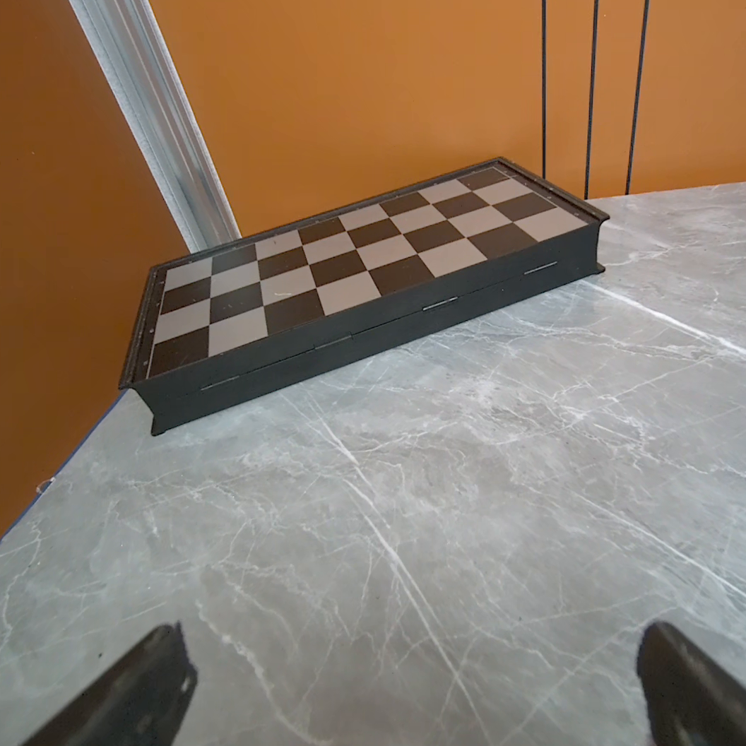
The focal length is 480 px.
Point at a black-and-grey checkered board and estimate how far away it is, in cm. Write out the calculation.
Pixel: (305, 274)
Opposite edges: (155, 324), (540, 194)
Size in pixels = √((540 − 155)² + (324 − 194)²) = 406 px
True size ≈ 28.3 cm
Distance from the camera = focal length × true size ÷ size in pixels = 480 × 28.3 ÷ 406 = 33.5 cm
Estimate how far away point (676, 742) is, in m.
0.088
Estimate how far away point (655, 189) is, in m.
0.427
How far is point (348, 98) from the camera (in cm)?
41.7
